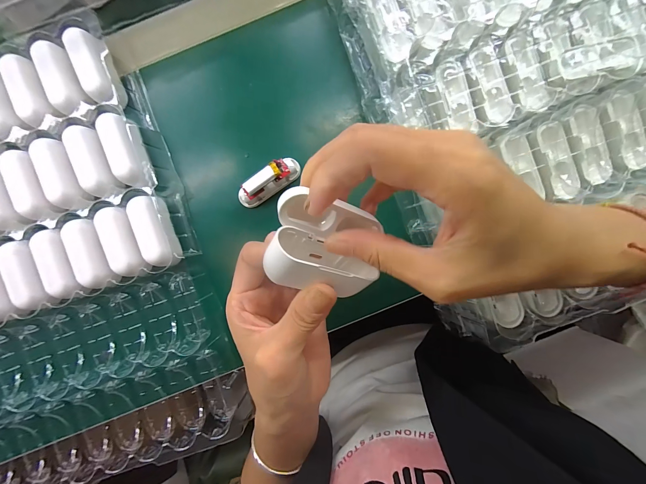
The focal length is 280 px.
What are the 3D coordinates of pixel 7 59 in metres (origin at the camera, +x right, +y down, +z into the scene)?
(-0.266, -0.153, 0.234)

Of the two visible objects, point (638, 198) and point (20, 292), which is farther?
point (20, 292)

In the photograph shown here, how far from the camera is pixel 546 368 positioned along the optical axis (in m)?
0.80

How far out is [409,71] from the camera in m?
0.22

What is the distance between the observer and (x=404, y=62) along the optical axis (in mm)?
221

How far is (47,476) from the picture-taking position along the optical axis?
0.26 metres

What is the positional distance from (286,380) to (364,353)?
0.749ft

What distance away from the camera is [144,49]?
0.856 feet

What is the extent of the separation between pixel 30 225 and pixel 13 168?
49 millimetres

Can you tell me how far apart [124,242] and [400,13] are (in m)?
0.29

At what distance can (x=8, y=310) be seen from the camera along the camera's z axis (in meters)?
0.24

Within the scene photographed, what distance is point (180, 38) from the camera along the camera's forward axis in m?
0.27

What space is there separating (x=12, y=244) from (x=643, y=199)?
51.5 centimetres

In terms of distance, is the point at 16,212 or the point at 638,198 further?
the point at 16,212

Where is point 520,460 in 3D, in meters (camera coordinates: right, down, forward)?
(0.102, 0.112, 0.143)

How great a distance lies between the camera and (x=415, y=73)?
0.22 meters

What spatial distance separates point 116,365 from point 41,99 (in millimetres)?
242

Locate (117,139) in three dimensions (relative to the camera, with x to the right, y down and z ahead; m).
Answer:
(-0.172, -0.086, 0.233)

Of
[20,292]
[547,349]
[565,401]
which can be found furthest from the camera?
[547,349]

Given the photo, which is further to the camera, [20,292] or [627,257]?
[20,292]

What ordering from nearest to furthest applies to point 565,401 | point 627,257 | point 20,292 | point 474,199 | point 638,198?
point 474,199
point 627,257
point 638,198
point 20,292
point 565,401

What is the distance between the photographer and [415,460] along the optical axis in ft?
0.68

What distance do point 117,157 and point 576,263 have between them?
1.050 feet
